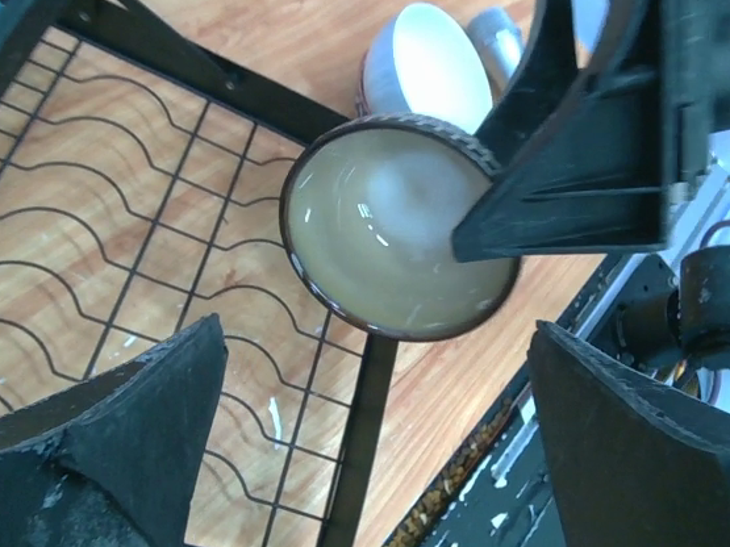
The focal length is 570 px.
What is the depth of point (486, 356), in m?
0.465
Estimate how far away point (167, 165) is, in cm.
38.6
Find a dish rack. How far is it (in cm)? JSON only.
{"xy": [59, 226], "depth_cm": 34.8}
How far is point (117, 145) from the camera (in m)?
0.377
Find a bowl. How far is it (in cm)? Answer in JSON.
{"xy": [389, 179], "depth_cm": 24.9}
